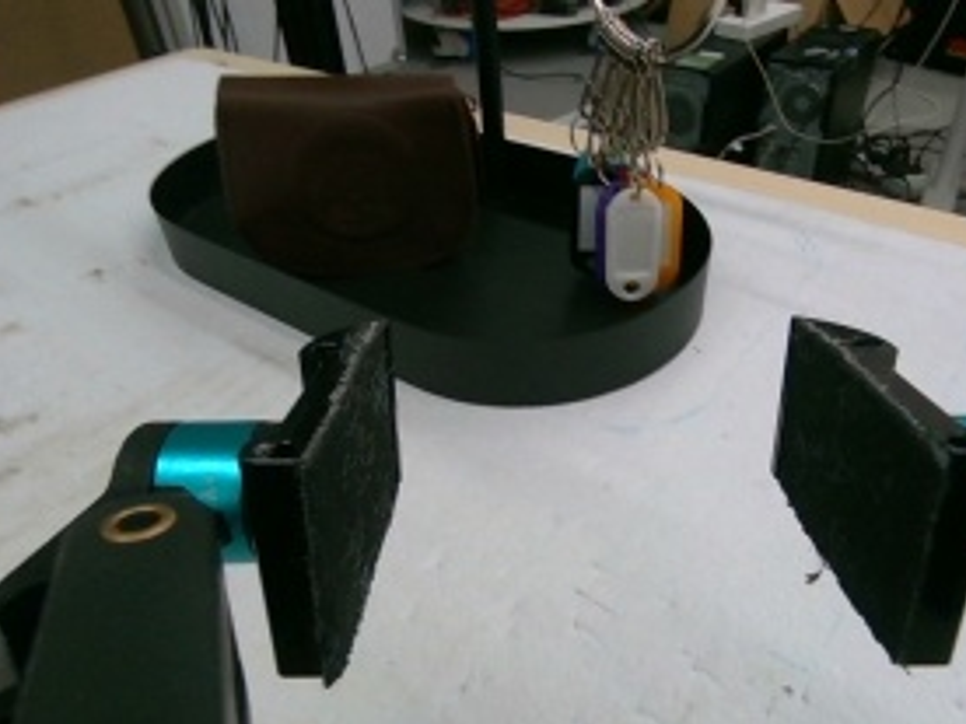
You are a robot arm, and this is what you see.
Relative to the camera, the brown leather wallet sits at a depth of 0.32 m.
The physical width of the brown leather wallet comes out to 0.11 m.
